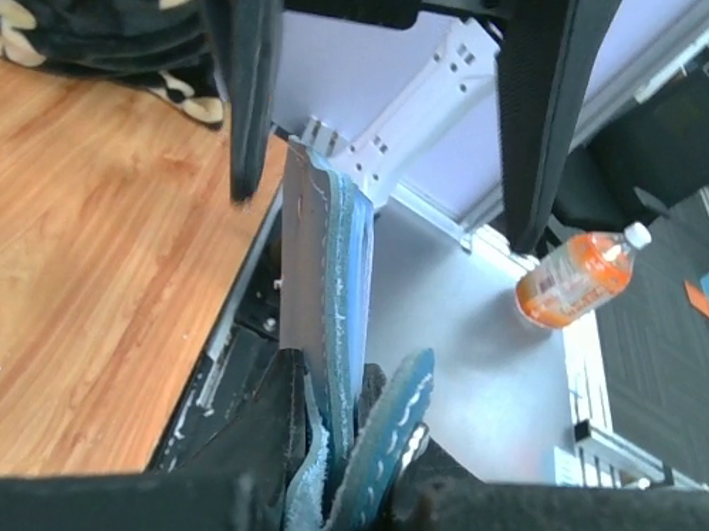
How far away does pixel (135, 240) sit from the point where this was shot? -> 61.1 cm.
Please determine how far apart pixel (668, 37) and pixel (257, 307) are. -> 58.0 cm.
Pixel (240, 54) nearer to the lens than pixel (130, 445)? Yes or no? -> Yes.
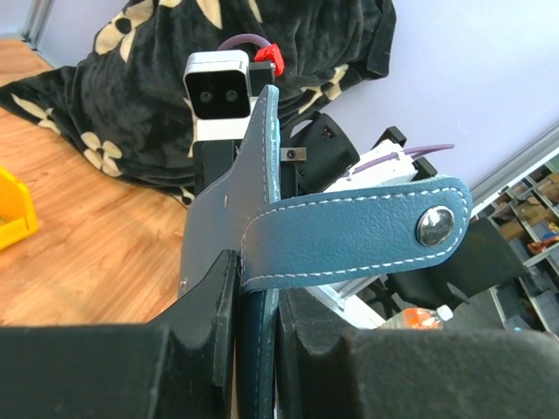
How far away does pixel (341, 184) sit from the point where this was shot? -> 45.2 cm.
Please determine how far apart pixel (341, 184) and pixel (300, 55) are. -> 27.8 cm.
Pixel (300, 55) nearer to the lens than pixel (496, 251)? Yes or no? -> Yes.
